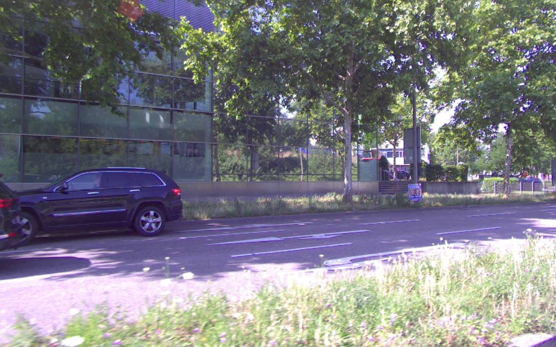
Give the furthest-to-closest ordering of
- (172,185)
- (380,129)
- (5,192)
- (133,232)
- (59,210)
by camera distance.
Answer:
(380,129)
(172,185)
(133,232)
(59,210)
(5,192)

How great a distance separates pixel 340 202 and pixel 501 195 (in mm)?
13687

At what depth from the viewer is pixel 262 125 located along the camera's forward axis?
1385 inches

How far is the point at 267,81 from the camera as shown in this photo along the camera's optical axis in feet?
48.6

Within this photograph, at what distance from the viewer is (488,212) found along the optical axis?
50.1 ft

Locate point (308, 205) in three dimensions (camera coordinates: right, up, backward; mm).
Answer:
(1242, -1274, -15754)

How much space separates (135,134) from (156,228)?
13850 millimetres

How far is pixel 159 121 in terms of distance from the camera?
3277 centimetres

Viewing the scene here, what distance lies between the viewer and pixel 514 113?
2511 centimetres

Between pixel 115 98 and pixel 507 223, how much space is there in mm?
14382

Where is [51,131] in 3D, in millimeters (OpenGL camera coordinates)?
(-12230, 2154, -20145)

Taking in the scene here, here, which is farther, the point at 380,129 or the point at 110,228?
the point at 380,129

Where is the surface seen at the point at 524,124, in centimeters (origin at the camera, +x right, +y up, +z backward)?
(1930, 374, -2972)

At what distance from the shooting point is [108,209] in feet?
30.7

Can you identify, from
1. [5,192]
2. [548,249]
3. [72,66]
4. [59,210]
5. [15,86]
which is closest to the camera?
[548,249]

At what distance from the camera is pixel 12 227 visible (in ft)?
19.3

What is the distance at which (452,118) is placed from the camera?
2728 centimetres

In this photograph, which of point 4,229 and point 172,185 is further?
point 172,185

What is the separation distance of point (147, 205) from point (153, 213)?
0.87ft

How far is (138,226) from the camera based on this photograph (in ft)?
31.8

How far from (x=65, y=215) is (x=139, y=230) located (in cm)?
179

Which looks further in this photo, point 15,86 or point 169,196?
point 15,86

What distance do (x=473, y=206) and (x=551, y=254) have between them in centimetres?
1475
